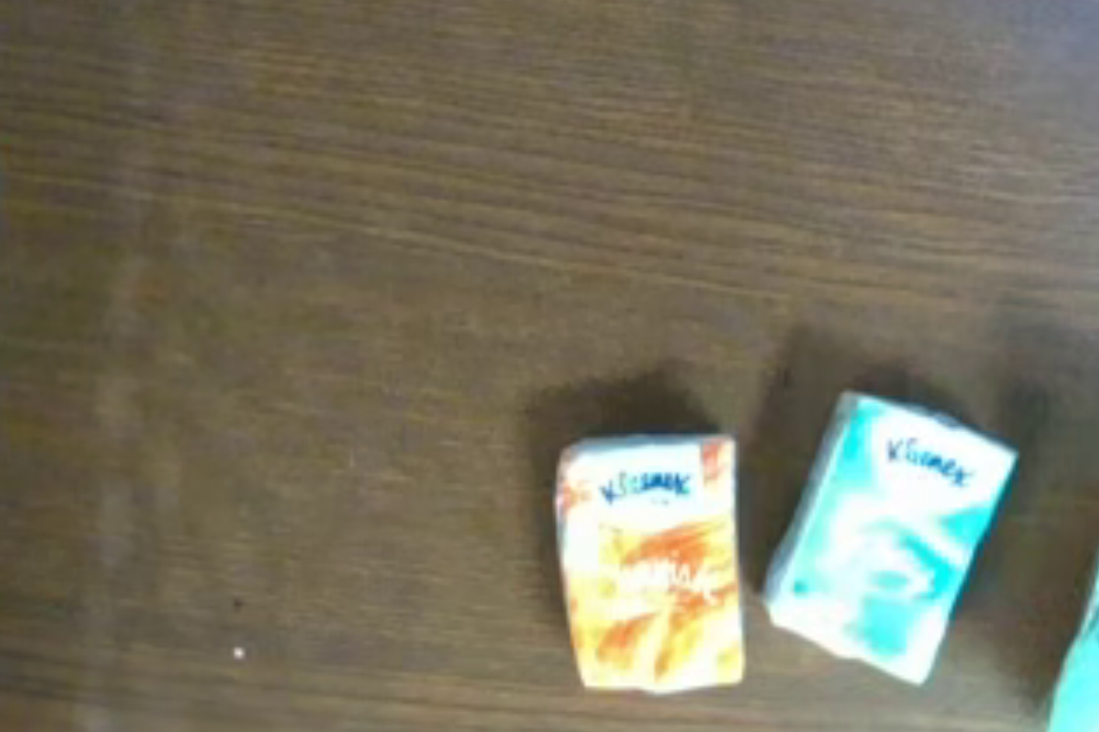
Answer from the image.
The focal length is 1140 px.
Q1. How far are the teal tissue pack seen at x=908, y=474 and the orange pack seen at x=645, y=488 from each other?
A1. 78 mm

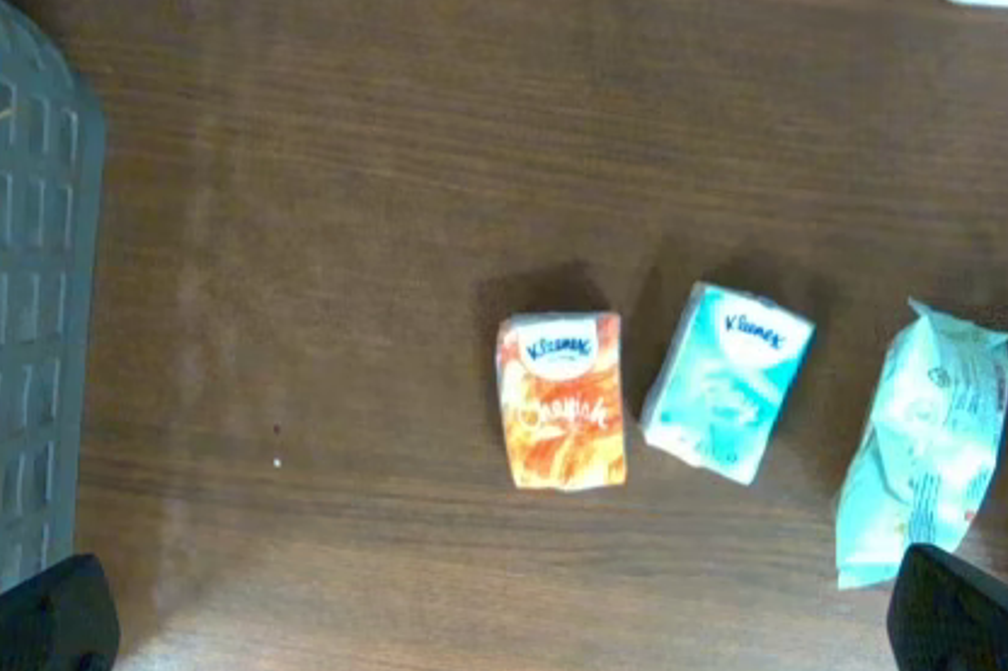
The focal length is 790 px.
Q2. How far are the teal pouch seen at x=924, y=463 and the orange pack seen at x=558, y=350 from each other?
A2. 159 mm

